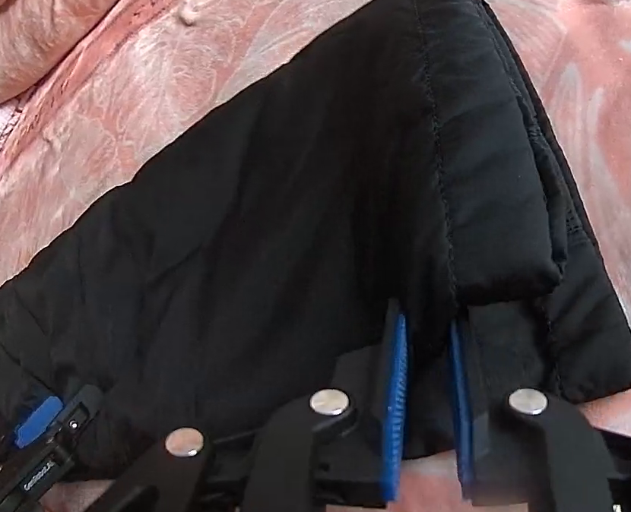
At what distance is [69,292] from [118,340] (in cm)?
7.1

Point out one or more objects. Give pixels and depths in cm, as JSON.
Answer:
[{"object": "pants", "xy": [303, 203], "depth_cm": 20.5}]

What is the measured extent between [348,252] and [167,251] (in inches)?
4.96

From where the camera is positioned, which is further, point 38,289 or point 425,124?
point 38,289

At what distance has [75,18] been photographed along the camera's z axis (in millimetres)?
634

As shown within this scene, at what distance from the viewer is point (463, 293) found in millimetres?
123

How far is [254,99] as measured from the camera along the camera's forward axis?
0.818ft

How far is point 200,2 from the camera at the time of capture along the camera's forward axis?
415 millimetres

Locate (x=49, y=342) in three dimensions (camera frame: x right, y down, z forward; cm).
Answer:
(-20.7, 7.0, 31.0)

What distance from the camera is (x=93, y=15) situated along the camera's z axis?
640mm

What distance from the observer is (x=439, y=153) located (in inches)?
5.60

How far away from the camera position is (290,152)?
0.220 m

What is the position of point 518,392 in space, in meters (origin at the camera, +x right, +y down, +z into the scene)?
(0.036, 0.026, 0.078)

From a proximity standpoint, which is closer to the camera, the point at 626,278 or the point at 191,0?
the point at 626,278

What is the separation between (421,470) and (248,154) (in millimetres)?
174

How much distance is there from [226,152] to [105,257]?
0.400 ft

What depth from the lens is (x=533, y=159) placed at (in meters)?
0.131
